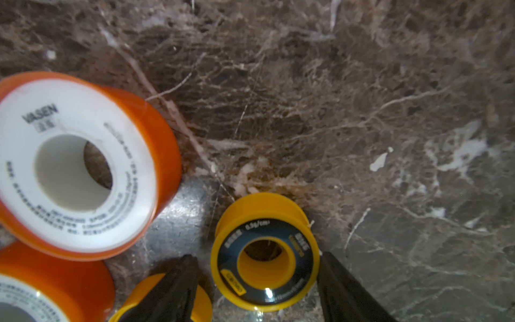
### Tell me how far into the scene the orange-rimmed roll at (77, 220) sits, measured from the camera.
About 0.078 metres

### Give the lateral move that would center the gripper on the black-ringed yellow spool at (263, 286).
0.003 metres to the right

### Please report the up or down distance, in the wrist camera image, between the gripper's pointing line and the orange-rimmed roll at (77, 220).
0.031 metres up

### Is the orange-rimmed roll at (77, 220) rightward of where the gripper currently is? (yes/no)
No

